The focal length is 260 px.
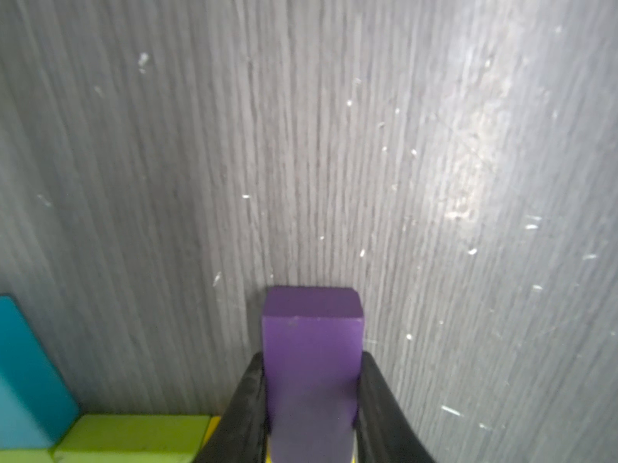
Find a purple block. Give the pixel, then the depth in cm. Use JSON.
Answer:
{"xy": [311, 332], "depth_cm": 7.6}

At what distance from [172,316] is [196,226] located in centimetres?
3.6

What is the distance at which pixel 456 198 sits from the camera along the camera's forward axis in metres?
0.074

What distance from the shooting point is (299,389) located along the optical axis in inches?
3.25

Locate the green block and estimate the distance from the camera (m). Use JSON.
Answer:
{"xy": [131, 435], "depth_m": 0.109}

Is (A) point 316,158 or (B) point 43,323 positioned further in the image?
(B) point 43,323

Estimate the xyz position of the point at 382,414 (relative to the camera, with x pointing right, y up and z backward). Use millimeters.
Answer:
(19, -43, -67)

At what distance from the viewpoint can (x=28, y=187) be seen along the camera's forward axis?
0.076 meters

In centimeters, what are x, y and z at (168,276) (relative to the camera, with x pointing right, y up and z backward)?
(-4.7, -1.4, -8.6)

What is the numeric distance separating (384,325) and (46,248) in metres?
0.115

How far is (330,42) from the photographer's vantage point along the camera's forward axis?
0.060 meters

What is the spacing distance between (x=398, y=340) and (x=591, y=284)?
6.2 cm

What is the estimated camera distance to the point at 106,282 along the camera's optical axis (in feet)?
0.290

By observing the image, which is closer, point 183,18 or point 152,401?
point 183,18

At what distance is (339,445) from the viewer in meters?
0.091

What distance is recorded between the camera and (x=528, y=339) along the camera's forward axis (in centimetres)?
9.2

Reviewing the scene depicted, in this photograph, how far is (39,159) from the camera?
7.2 cm

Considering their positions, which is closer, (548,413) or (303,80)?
(303,80)
